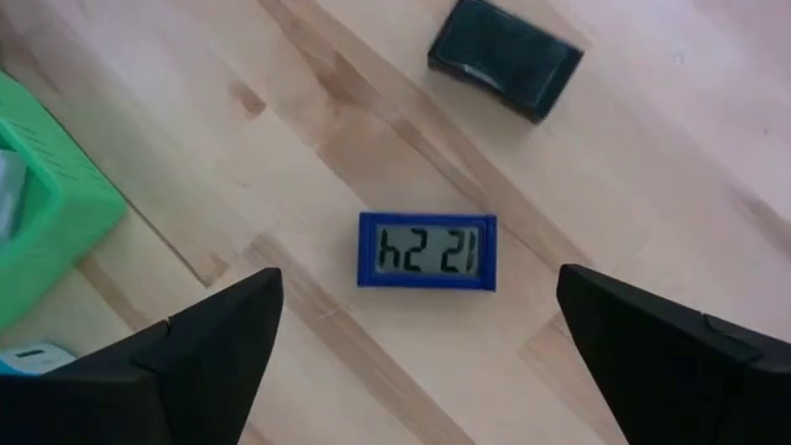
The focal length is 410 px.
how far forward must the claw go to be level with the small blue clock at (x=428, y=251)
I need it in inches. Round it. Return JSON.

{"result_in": 3}

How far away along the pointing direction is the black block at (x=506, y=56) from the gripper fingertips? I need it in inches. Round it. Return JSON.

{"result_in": 4}

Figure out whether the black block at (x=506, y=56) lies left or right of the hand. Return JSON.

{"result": "right"}

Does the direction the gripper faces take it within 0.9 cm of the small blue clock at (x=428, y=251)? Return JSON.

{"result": false}

